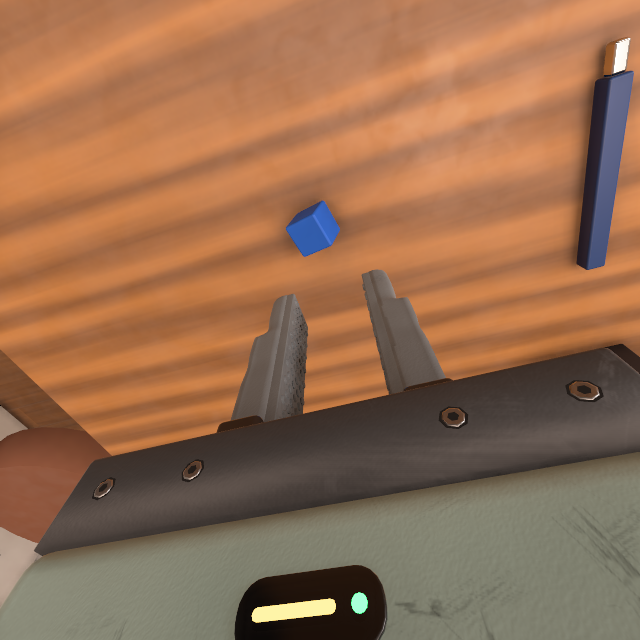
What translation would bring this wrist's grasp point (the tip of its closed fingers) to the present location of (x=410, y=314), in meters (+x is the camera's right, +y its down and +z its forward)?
(0.023, 0.007, -0.045)

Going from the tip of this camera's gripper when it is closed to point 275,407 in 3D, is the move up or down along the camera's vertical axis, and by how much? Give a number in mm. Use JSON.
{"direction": "down", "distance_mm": 33}

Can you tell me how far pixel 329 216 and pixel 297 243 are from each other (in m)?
0.035

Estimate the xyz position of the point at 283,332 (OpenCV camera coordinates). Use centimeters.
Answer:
(-1.4, 0.5, 12.4)

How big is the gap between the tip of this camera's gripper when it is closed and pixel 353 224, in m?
0.164

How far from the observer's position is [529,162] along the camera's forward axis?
26.7 centimetres

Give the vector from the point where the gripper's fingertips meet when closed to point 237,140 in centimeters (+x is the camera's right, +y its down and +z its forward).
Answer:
(-7.2, -13.4, 10.8)

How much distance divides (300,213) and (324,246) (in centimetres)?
3.8

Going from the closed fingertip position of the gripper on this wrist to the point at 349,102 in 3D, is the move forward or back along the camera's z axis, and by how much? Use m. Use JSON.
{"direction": "forward", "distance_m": 0.094}

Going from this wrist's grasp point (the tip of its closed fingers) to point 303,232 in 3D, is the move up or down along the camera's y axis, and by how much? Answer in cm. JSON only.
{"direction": "up", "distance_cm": 6.2}

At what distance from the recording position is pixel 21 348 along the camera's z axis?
0.372 metres

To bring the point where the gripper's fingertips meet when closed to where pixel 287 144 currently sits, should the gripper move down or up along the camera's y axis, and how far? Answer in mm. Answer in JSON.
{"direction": "up", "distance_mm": 131}

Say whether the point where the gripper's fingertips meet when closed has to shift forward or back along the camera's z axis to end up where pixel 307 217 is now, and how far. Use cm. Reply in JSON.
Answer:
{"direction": "forward", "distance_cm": 10.5}

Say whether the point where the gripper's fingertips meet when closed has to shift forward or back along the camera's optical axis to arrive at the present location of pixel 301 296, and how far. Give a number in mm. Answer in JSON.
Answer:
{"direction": "forward", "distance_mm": 182}

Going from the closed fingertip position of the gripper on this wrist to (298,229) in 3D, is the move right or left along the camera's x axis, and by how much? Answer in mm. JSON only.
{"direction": "left", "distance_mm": 24}

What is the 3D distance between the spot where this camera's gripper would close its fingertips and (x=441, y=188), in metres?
0.189

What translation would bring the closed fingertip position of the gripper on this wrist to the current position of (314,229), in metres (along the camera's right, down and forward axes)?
(-0.011, -0.063, 0.109)

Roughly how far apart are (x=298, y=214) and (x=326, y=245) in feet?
0.132

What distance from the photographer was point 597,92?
0.238 metres

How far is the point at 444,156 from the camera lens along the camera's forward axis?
0.265 meters
